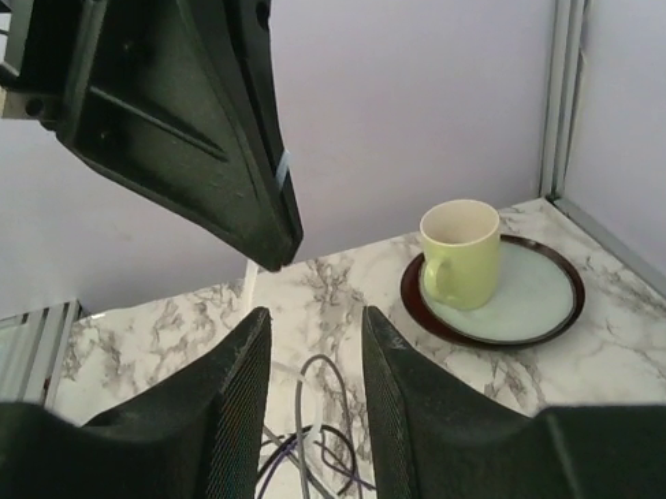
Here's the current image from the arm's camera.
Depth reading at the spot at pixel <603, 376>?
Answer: 53.2 centimeters
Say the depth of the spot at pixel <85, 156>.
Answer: 16.9 centimeters
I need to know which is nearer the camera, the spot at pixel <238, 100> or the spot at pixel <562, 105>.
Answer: The spot at pixel <238, 100>
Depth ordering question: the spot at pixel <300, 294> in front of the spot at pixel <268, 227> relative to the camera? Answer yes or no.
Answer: No
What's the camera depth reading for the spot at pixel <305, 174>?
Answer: 74.3 centimeters
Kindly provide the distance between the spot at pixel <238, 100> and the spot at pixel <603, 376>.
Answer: 50.8 centimeters
